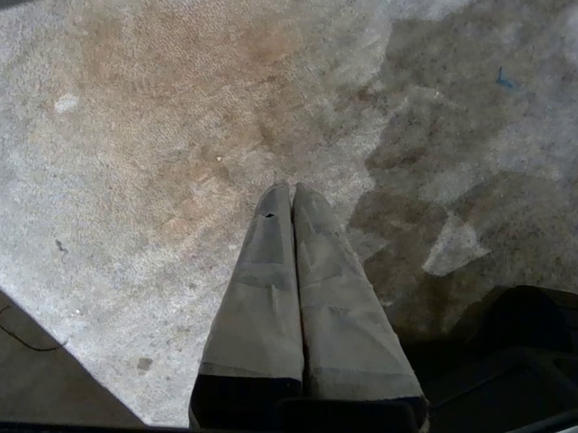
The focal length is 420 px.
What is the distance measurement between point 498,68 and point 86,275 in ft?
1.695

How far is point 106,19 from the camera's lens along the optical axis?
16.42 inches

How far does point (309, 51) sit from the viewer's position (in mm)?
441

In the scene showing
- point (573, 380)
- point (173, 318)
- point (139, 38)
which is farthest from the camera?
point (173, 318)

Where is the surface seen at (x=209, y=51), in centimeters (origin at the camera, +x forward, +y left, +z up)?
(43.4, 8.3, 17.2)

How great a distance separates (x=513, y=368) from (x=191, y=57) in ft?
1.318

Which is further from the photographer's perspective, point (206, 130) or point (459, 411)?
point (206, 130)

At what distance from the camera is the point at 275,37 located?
43.5cm

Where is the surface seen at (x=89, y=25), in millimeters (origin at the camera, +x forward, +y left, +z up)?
(417, 205, 197)

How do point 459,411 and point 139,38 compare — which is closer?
point 459,411

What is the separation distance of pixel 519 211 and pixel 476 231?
51 mm

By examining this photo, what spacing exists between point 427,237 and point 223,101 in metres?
0.281

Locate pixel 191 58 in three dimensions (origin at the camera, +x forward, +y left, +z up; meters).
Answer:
(0.435, 0.103, 0.164)

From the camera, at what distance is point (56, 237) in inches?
18.79

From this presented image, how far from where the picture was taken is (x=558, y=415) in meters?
0.286

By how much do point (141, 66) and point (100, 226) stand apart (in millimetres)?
189

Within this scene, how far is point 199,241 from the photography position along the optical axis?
492 millimetres

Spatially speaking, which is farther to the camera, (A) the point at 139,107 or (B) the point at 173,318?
(B) the point at 173,318

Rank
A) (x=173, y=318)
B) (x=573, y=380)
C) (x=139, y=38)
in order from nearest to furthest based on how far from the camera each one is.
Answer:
(x=573, y=380) → (x=139, y=38) → (x=173, y=318)

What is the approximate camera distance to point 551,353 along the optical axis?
1.128 ft

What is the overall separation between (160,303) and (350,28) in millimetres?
378

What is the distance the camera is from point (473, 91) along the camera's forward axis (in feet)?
1.528

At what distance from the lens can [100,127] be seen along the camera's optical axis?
1.463 feet
